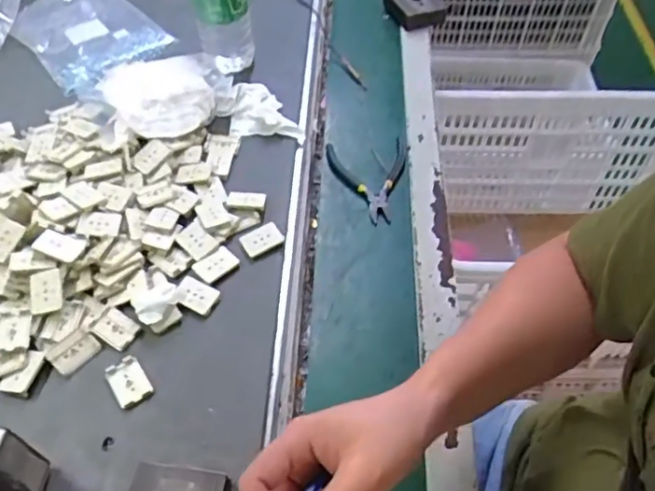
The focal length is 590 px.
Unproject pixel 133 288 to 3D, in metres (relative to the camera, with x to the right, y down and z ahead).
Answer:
(-0.173, 0.039, 0.524)

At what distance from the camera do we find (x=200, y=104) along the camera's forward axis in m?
0.645

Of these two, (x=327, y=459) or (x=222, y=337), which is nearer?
(x=327, y=459)

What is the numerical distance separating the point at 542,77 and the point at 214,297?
1488mm

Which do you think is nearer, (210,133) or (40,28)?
(210,133)

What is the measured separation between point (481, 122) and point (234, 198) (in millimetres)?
585

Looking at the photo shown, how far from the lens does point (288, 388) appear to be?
507 millimetres

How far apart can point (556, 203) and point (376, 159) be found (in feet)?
2.115

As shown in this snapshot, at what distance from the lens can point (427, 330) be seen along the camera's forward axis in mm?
546

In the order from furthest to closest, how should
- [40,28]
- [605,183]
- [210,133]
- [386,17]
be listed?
[605,183]
[386,17]
[40,28]
[210,133]

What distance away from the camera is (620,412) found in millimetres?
472

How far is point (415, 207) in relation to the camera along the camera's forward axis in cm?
64.3

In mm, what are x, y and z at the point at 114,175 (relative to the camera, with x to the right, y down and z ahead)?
(-213, -70, 588)

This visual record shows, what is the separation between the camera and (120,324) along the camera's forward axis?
0.505 m

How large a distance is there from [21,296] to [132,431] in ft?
0.540

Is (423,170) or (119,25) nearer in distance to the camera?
(423,170)

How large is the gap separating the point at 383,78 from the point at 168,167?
354 mm

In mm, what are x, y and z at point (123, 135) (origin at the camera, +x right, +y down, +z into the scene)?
(-207, -111, 597)

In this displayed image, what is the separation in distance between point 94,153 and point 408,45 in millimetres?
477

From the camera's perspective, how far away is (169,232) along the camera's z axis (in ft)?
1.830

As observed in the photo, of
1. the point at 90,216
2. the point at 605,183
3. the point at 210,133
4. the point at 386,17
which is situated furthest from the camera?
the point at 605,183

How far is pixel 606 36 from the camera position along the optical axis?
1683 mm

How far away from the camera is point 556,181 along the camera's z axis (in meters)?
1.143
